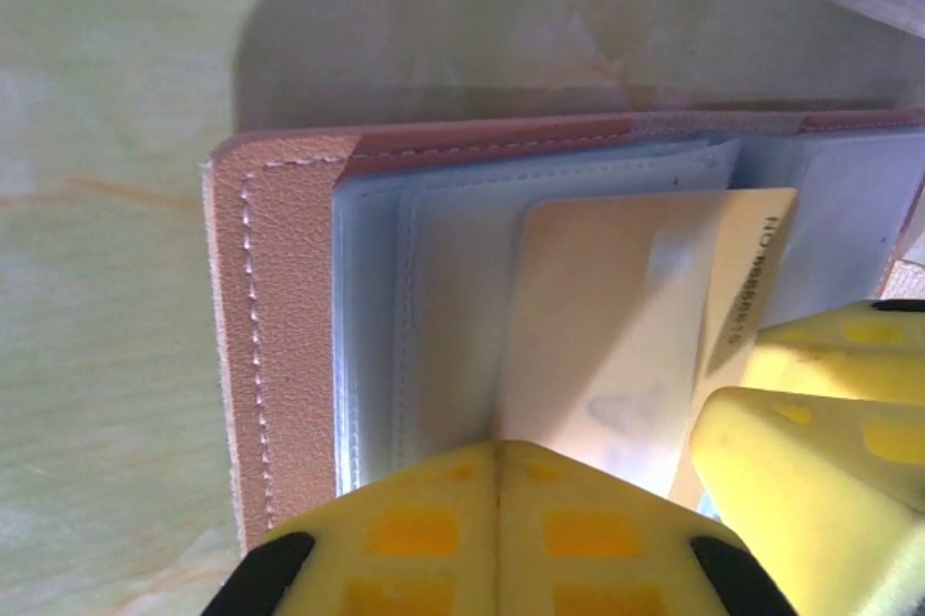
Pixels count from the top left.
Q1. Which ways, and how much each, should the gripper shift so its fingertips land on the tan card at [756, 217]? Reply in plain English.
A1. To get to the tan card at [756, 217]: 4.4 cm to the right, 2.6 cm up and 2.5 cm forward.

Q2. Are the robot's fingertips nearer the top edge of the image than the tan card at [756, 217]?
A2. No.

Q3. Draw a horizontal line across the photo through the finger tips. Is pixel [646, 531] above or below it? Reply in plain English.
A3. In the photo, pixel [646, 531] is below the finger tips.

